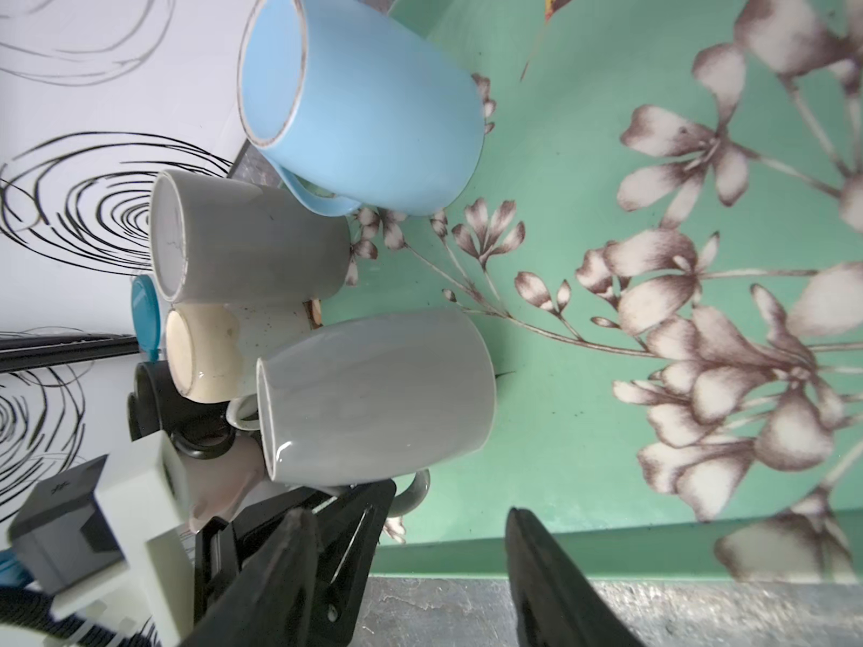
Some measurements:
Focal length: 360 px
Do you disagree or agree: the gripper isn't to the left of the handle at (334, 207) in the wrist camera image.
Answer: agree
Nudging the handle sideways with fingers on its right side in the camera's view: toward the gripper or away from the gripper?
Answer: away from the gripper
